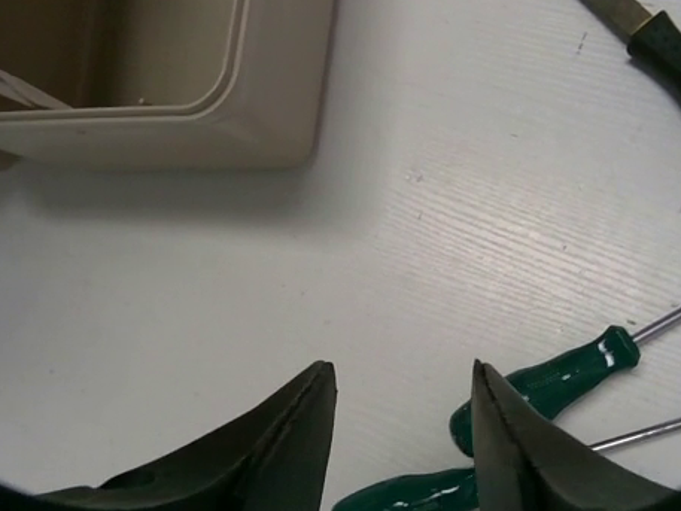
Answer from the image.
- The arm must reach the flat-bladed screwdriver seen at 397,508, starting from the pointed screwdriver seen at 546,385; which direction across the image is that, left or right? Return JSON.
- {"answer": "left"}
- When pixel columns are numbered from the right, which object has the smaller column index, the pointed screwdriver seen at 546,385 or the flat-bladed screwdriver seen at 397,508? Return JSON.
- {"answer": "the pointed screwdriver"}
